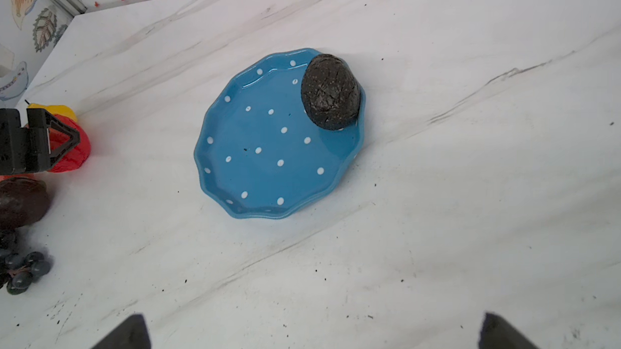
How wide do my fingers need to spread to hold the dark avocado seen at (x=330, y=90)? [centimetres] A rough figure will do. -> 6 centimetres, roughly.
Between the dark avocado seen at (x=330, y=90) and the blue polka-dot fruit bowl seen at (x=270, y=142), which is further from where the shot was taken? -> The blue polka-dot fruit bowl, it's more distant.
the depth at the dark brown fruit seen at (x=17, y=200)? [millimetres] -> Close to 418 millimetres.
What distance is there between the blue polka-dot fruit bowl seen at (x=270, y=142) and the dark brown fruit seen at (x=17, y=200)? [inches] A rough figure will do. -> The distance is about 13 inches.
